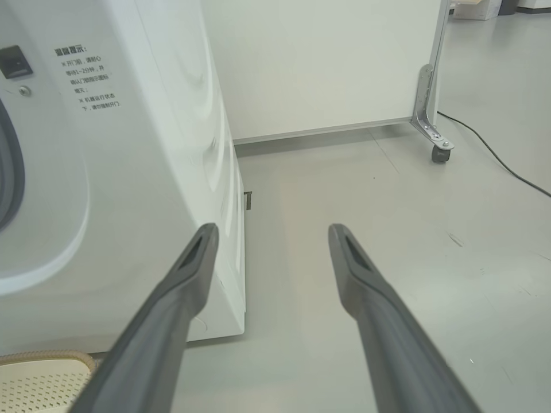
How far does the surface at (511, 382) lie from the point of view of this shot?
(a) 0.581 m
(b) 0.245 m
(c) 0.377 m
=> c
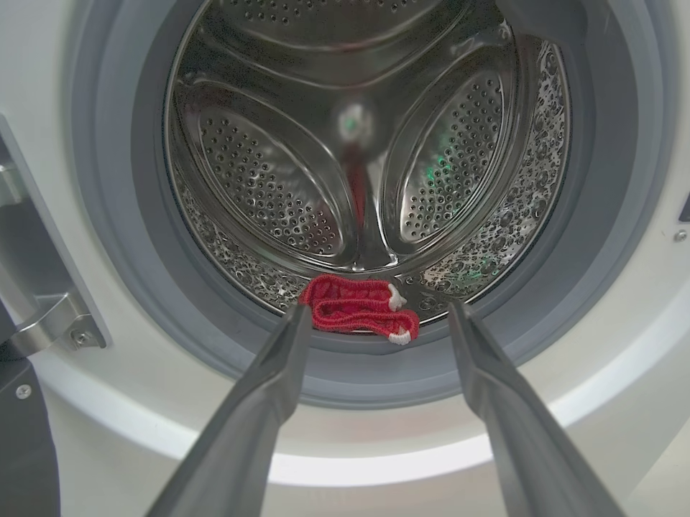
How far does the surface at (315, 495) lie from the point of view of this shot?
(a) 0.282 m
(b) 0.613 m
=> a
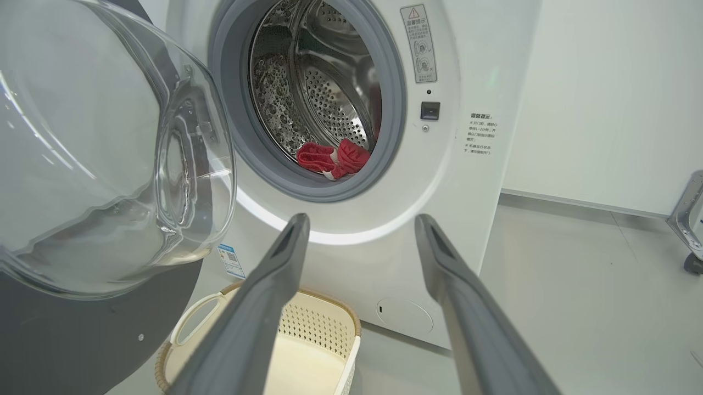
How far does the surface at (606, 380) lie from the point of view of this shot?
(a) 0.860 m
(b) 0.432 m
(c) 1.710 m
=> b
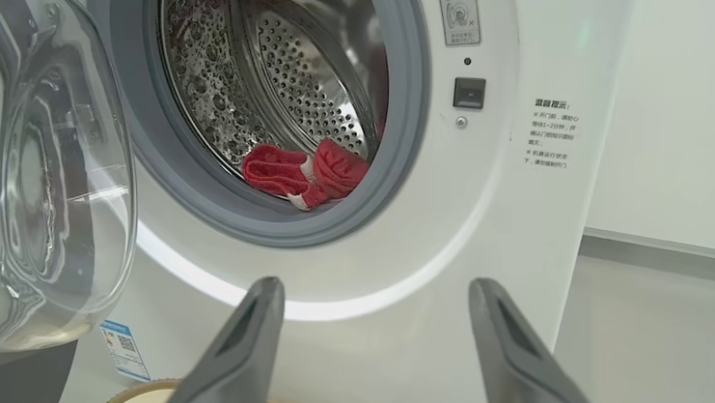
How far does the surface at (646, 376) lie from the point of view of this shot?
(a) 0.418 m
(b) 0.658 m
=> b
